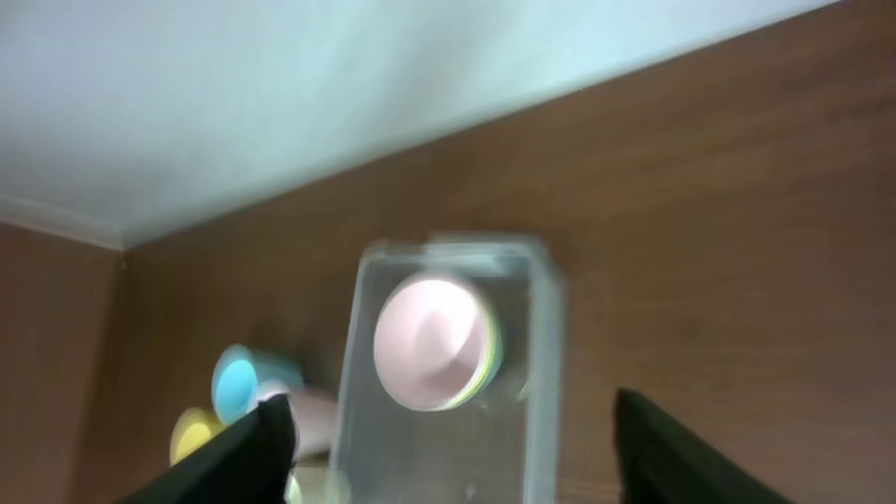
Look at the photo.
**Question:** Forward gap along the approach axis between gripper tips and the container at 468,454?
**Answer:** Approx. 25.2 centimetres

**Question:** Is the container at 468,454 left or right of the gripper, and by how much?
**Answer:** 2.2 centimetres right

